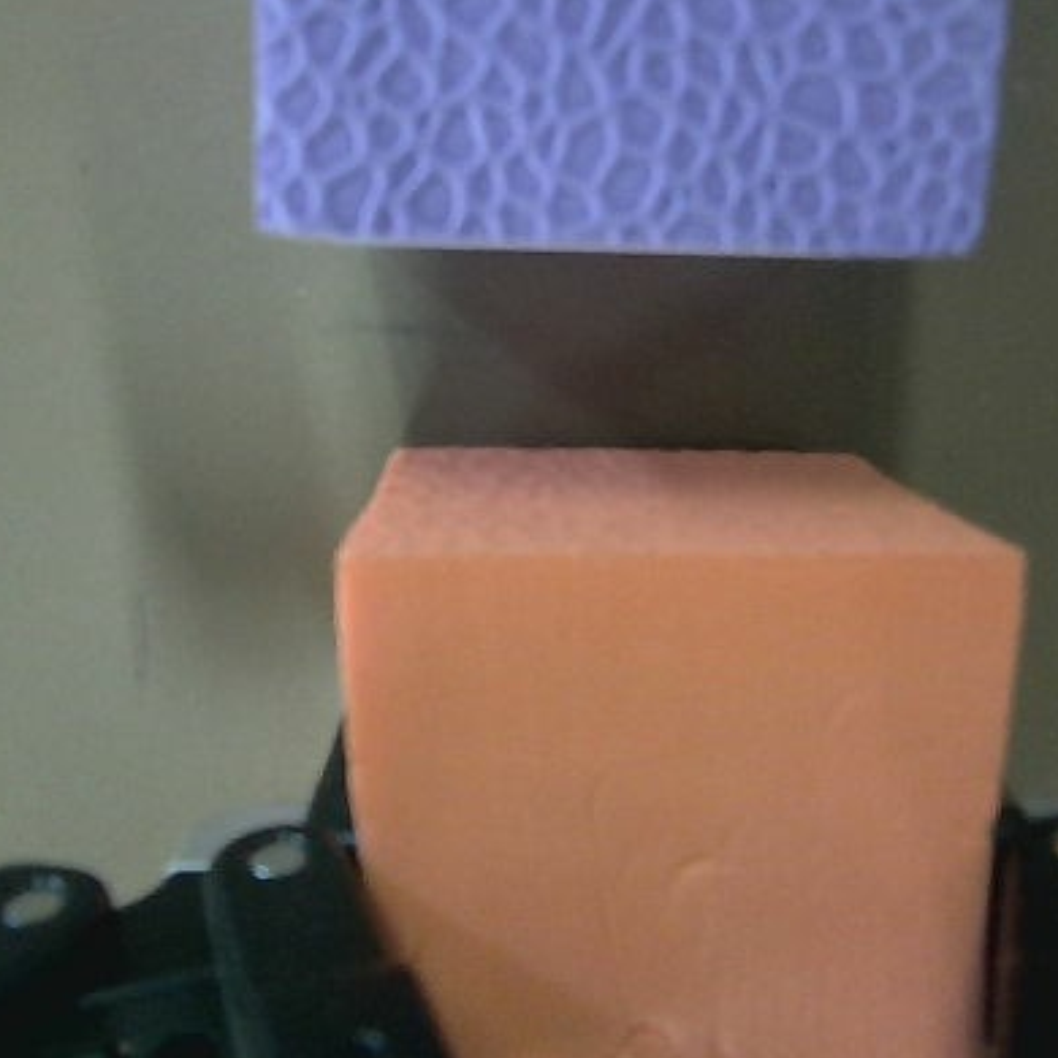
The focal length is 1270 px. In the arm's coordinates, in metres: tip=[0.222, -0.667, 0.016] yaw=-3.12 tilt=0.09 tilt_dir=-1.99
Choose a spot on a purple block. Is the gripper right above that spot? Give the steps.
Purple block: at (628, 14)
Going straight down, the gripper lands at: (642, 731)
Gap right in the picture ≈ -0.004 m
Gap up in the picture ≈ 0.077 m
Picture right, in the arm's axes = (cos(yaw), sin(yaw)) = (cos(-3.12), sin(-3.12)) = (-1.000, -0.022)
Picture up, in the arm's axes = (-sin(yaw), cos(yaw)) = (0.022, -1.000)
Move = gap right * picture right + gap up * picture up = -0.004 * (-1.000, -0.022) + 0.077 * (0.022, -1.000) = (0.006, -0.077) m
New position = tip + move = (0.222, -0.667) + (0.006, -0.077) = (0.228, -0.744) m
Distance to move = sqrt(0.006^2 + (-0.077)^2) = 0.077 m
Lined up (within 0.02 m)? 0.077 >= 0.02, so no
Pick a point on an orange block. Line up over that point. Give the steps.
Orange block: at (682, 698)
Going straight down, the gripper lands at: (642, 731)
Gap right in the picture ≈ -0.001 m
Gap up in the picture ≈ 0.022 m
Picture right, in the arm's axes = (cos(yaw), sin(yaw)) = (cos(-3.12), sin(-3.12)) = (-1.000, -0.022)
Picture up, in the arm's axes = (-sin(yaw), cos(yaw)) = (0.022, -1.000)
Move = gap right * picture right + gap up * picture up = -0.001 * (-1.000, -0.022) + 0.022 * (0.022, -1.000) = (0.001, -0.022) m
New position = tip + move = (0.222, -0.667) + (0.001, -0.022) = (0.223, -0.689) m
Distance to move = sqrt(0.001^2 + (-0.022)^2) = 0.022 m
Lined up to begin with (within 0.02 m)? 0.022 >= 0.02, so no
